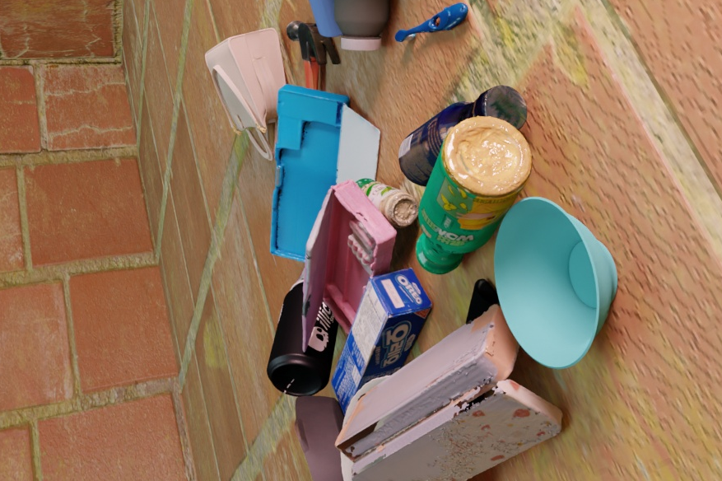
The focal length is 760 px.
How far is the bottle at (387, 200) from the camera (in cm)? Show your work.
Edge pixels: (364, 178), (409, 226)
Actual span: about 7.2 cm
Span in the image = sqrt((409 - 364)^2 + (226 - 178)^2) = 66 px
Depth = focal length * actual span / span in the image = 760 * 7.2 / 66 = 82.9 cm
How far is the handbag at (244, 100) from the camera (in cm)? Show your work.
Edge pixels: (239, 34), (270, 161)
Actual span: about 20.9 cm
Span in the image = sqrt((270 - 239)^2 + (161 - 34)^2) = 131 px
Depth = focal length * actual span / span in the image = 760 * 20.9 / 131 = 121.3 cm
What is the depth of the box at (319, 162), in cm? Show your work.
Edge pixels: (312, 89), (302, 261)
Actual span: about 22.3 cm
Span in the image = sqrt((312 - 302)^2 + (261 - 89)^2) = 172 px
Depth = focal length * actual span / span in the image = 760 * 22.3 / 172 = 98.5 cm
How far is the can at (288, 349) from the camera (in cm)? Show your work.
Edge pixels: (302, 280), (276, 387)
Actual span: about 14.6 cm
Span in the image = sqrt((302 - 276)^2 + (387 - 280)^2) = 110 px
Depth = focal length * actual span / span in the image = 760 * 14.6 / 110 = 100.9 cm
